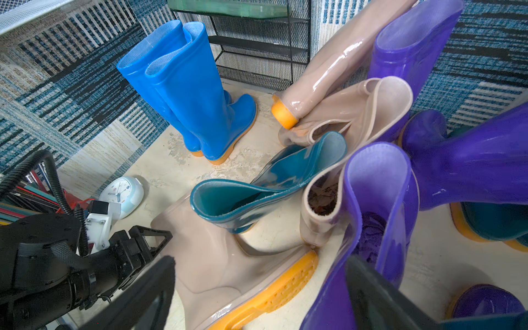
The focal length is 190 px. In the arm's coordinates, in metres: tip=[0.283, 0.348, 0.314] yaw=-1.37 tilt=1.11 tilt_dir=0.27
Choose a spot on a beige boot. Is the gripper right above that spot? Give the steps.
Beige boot: at (231, 285)
Where the gripper would land: (285, 298)
Offset right in the image: about -0.092 m
Offset up in the image: about 0.017 m
Image right, in the arm's axes = (cos(yaw), sin(yaw)) = (cos(-1.37), sin(-1.37)) = (0.199, -0.980)
Image up, in the arm's axes = (-sin(yaw), cos(yaw)) = (0.980, 0.199)
Move = offset right * image right + offset up * image up = -0.092 * (0.199, -0.980) + 0.017 * (0.980, 0.199) = (-0.002, 0.094) m
Target = tip + move = (0.283, 0.348) + (-0.002, 0.094) = (0.281, 0.442) m
Distance to move = sqrt((-0.002)^2 + 0.094^2) = 0.094 m
Lined up (within 0.02 m)? 0.094 >= 0.02, so no
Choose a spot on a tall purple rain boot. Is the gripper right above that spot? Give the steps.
Tall purple rain boot: at (473, 166)
Where the gripper would land: (285, 298)
Offset right in the image: about 0.268 m
Offset up in the image: about 0.131 m
Image right, in the arm's axes = (cos(yaw), sin(yaw)) = (cos(-1.37), sin(-1.37)) = (0.199, -0.980)
Image up, in the arm's axes = (-sin(yaw), cos(yaw)) = (0.980, 0.199)
Move = offset right * image right + offset up * image up = 0.268 * (0.199, -0.980) + 0.131 * (0.980, 0.199) = (0.182, -0.237) m
Target = tip + move = (0.283, 0.348) + (0.182, -0.237) = (0.465, 0.111) m
Distance to move = sqrt(0.182^2 + (-0.237)^2) = 0.299 m
Lined up (within 0.02 m)? 0.299 >= 0.02, so no
